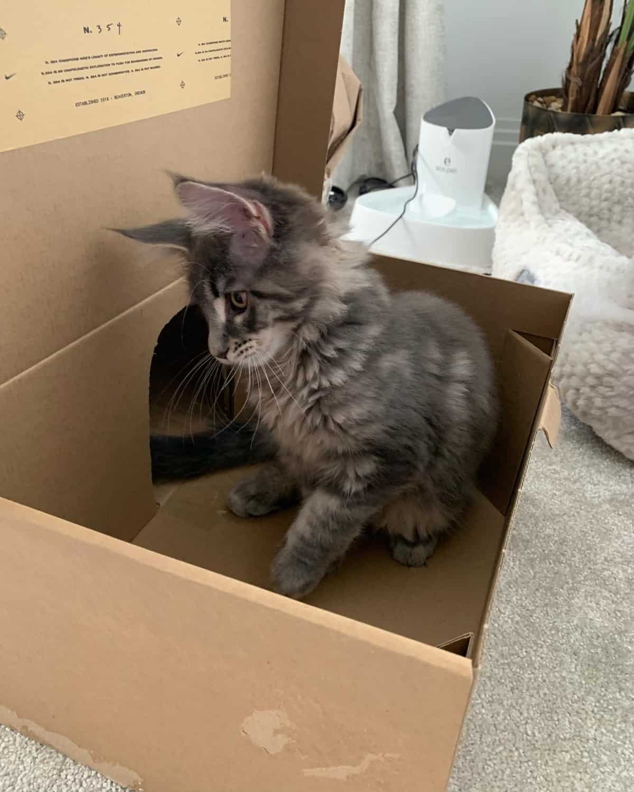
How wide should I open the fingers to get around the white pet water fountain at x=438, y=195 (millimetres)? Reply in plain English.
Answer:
The breadth of the white pet water fountain at x=438, y=195 is about 214mm.
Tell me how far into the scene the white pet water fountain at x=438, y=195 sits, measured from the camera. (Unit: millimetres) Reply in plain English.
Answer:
The camera is separated from the white pet water fountain at x=438, y=195 by 1238mm.
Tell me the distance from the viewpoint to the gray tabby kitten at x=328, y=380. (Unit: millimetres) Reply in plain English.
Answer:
The gray tabby kitten at x=328, y=380 is at a depth of 652mm.
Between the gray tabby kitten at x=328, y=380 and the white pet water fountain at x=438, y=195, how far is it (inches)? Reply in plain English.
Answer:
The direct distance between the white pet water fountain at x=438, y=195 and the gray tabby kitten at x=328, y=380 works out to 25.6in.
